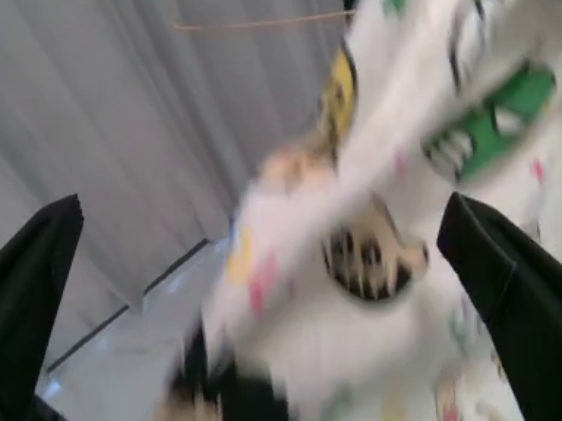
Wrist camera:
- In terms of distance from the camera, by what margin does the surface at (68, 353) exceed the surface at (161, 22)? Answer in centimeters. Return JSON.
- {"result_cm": 23}
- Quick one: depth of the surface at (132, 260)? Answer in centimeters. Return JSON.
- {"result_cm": 159}
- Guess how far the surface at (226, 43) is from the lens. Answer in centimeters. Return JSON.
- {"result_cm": 146}
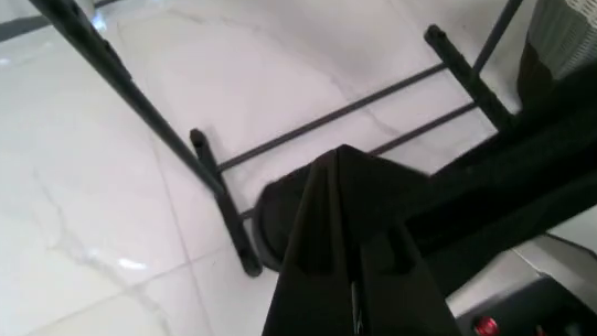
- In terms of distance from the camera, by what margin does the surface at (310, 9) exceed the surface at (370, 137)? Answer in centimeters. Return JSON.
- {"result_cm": 20}
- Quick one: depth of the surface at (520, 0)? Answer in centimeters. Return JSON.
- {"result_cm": 69}
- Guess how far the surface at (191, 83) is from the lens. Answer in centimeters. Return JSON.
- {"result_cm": 104}
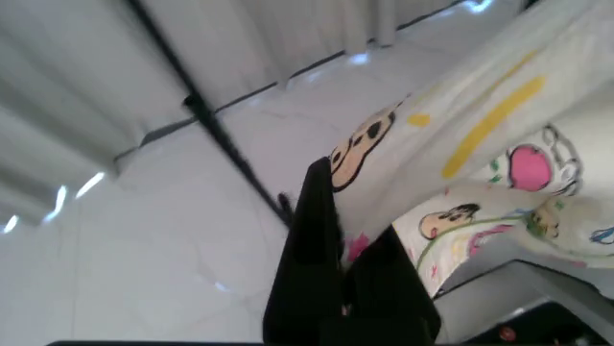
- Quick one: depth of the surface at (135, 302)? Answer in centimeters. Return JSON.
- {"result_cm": 117}
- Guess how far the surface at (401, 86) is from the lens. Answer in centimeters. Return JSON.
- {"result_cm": 140}
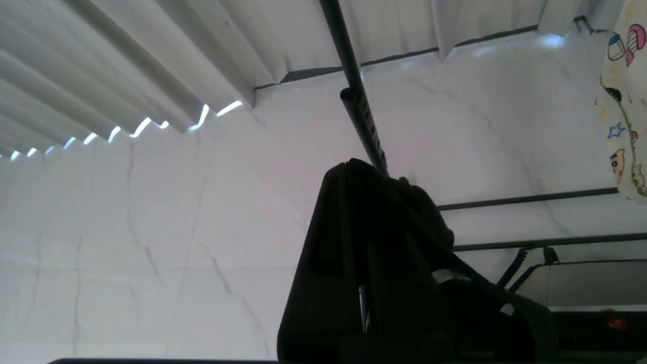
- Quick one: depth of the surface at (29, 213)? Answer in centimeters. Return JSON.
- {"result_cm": 193}
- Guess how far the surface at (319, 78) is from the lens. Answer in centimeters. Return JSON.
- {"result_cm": 158}
